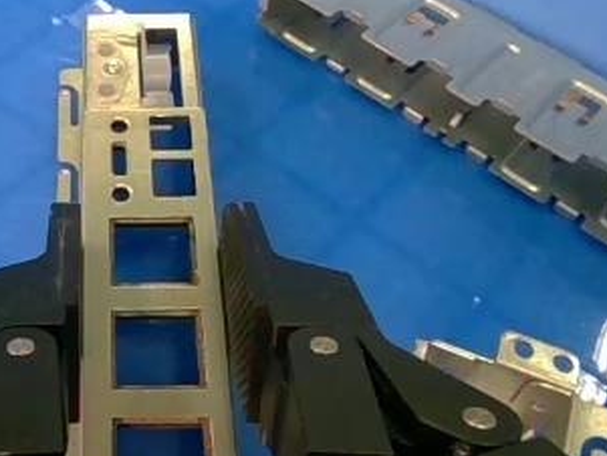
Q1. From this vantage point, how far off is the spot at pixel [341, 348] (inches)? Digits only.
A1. 4.9

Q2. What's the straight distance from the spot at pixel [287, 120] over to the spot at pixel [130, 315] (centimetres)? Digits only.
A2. 8.1

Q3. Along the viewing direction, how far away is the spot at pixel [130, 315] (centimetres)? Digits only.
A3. 15.7

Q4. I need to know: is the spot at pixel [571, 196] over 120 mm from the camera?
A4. yes

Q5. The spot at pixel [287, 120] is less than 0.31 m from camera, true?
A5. yes

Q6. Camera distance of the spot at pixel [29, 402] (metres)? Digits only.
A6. 0.105

